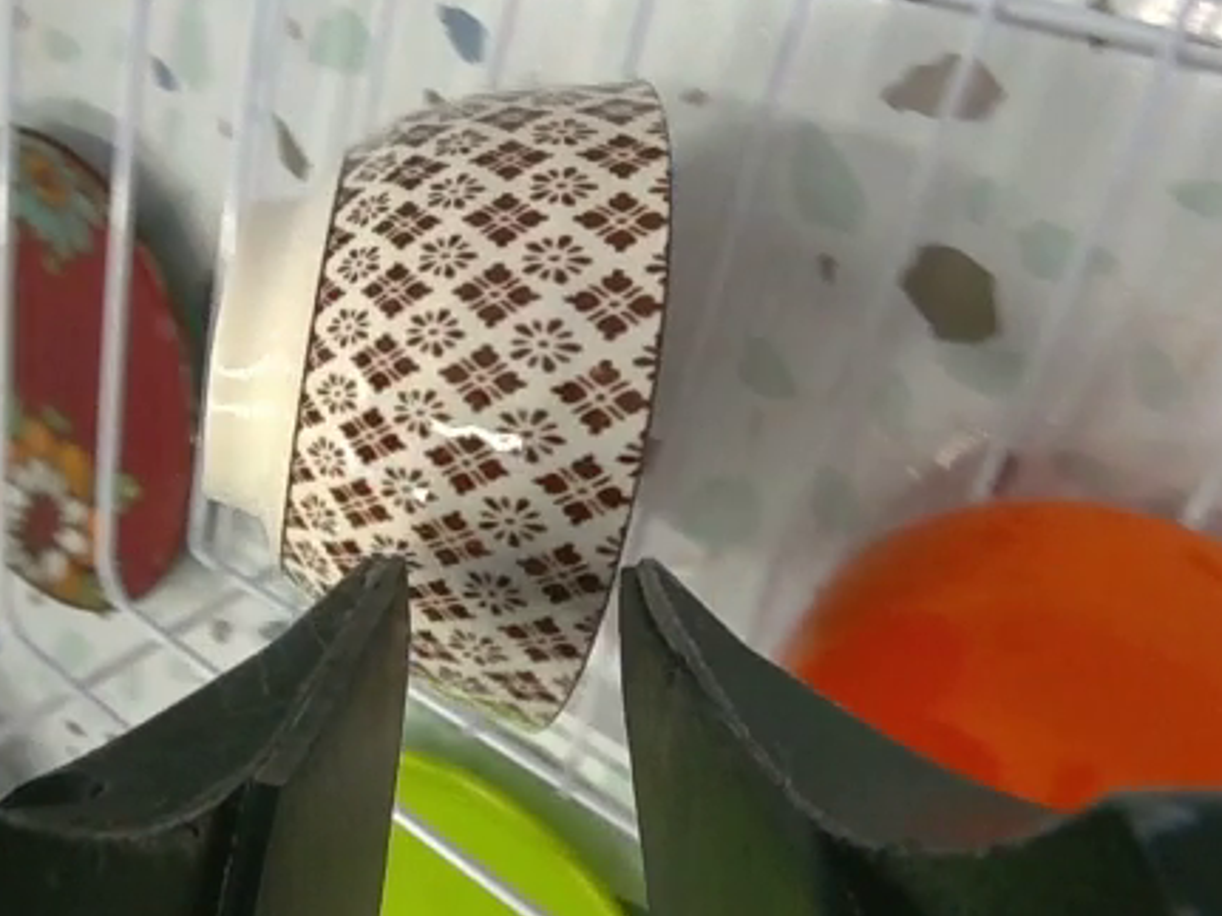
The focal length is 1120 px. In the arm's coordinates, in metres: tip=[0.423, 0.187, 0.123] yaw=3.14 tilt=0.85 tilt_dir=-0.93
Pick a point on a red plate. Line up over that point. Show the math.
Red plate: at (58, 194)
Where the gripper would land: (508, 579)
Gap right in the image: about -0.237 m
Gap up in the image: about 0.050 m
Image right, in the arm's axes = (cos(yaw), sin(yaw)) = (cos(3.14), sin(3.14)) = (-1.000, 0.002)
Image up, in the arm's axes = (-sin(yaw), cos(yaw)) = (-0.002, -1.000)
Move = gap right * image right + gap up * image up = -0.237 * (-1.000, 0.002) + 0.050 * (-0.002, -1.000) = (0.237, -0.050) m
Goal = tip + move = (0.423, 0.187) + (0.237, -0.050) = (0.660, 0.137) m
Length of the move = sqrt(0.237^2 + (-0.050)^2) = 0.242 m
Lined up before the move (within 0.02 m)? 0.242 >= 0.02, so no
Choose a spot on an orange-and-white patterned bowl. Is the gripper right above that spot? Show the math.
Orange-and-white patterned bowl: at (455, 398)
Where the gripper would land: (508, 579)
Gap right in the image: about -0.006 m
Gap up in the image: about 0.025 m
Image right, in the arm's axes = (cos(yaw), sin(yaw)) = (cos(3.14), sin(3.14)) = (-1.000, 0.002)
Image up, in the arm's axes = (-sin(yaw), cos(yaw)) = (-0.002, -1.000)
Move = gap right * image right + gap up * image up = -0.006 * (-1.000, 0.002) + 0.025 * (-0.002, -1.000) = (0.006, -0.025) m
Goal = tip + move = (0.423, 0.187) + (0.006, -0.025) = (0.429, 0.162) m
Length of the move = sqrt(0.006^2 + (-0.025)^2) = 0.026 m
Lined up (within 0.02 m)? 0.026 >= 0.02, so no
